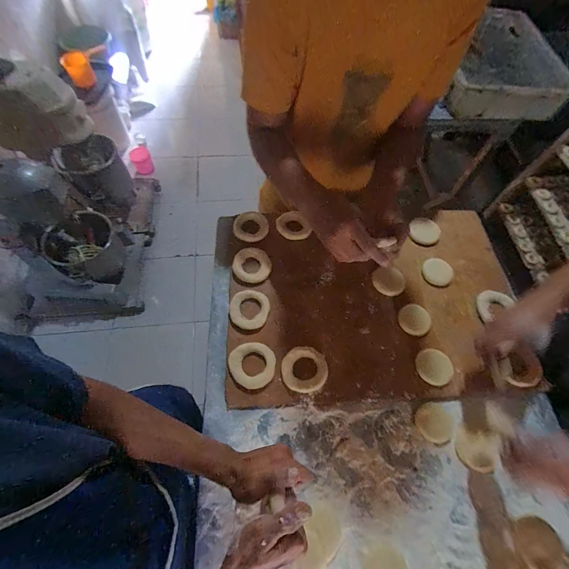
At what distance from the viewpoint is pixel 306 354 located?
21.68 inches

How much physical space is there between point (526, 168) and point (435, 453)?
1705 mm

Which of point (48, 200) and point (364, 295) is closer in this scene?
point (364, 295)

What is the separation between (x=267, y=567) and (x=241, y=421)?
213mm

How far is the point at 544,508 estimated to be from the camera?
475 millimetres

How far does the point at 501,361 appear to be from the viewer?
1.535ft

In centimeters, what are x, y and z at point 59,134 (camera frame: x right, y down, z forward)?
(-108.5, -72.2, 142.5)

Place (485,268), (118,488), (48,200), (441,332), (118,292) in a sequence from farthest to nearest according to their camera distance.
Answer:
(118,292) → (48,200) → (485,268) → (441,332) → (118,488)

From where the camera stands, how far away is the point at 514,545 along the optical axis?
1.464 ft

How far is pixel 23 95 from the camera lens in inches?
52.20

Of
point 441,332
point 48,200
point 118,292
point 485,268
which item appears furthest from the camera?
point 118,292

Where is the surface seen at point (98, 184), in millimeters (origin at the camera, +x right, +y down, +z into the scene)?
(-1114, -600, 1767)

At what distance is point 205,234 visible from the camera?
1686 mm

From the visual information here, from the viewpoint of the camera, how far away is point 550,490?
1.588 feet

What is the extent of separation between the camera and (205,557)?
420mm

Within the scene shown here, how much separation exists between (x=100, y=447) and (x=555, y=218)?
192.5 cm

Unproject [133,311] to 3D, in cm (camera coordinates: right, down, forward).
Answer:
(-82.2, 14.6, 160.6)

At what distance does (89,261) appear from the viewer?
1.457 metres

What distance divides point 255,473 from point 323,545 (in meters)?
0.198

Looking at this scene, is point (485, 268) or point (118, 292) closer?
point (485, 268)

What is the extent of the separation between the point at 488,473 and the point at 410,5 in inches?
28.82

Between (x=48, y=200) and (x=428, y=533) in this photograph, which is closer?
(x=428, y=533)

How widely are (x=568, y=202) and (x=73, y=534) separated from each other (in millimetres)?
2068
